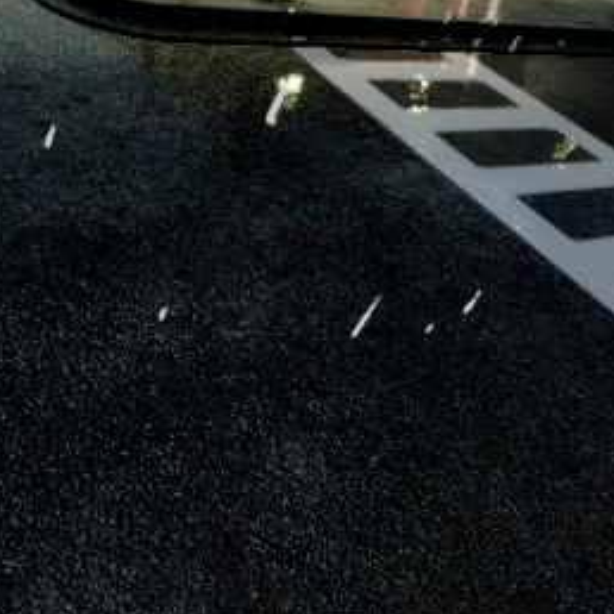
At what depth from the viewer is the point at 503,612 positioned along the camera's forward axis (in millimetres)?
3591

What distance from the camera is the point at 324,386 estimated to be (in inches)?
185

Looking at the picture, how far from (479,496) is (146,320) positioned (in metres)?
2.32

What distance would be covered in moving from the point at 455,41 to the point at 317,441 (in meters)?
8.70

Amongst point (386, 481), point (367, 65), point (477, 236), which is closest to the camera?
point (386, 481)

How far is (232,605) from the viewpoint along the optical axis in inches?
130

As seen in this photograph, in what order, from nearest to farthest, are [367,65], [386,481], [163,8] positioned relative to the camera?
[386,481], [163,8], [367,65]

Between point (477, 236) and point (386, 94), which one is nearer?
point (477, 236)

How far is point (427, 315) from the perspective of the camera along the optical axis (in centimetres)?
561

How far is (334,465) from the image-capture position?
4169 millimetres

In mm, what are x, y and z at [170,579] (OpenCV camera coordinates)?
(-629, 1256, 3348)

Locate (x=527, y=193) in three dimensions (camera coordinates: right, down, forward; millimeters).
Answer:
(2173, -1073, 7800)

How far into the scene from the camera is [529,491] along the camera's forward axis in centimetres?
433

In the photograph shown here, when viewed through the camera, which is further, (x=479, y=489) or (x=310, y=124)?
(x=310, y=124)

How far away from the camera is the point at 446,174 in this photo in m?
7.75

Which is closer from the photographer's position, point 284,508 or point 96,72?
point 284,508

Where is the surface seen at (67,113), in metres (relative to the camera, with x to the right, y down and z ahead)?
(-2.16, -1.70, 7.07)

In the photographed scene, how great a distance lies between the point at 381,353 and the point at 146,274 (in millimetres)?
1700

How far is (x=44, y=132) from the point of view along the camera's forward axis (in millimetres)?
6669

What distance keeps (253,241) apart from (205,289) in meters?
0.80

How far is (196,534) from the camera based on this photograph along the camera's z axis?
359 cm

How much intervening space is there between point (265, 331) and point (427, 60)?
6.85m

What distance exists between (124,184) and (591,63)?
892 centimetres
